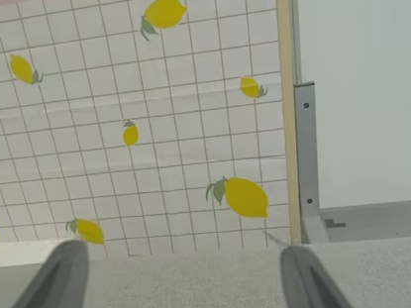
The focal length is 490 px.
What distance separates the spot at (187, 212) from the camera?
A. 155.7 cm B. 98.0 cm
B. 98.0 cm
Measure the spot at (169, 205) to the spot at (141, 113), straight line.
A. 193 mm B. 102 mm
A. 193 mm
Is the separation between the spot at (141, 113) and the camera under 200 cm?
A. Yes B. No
A. Yes
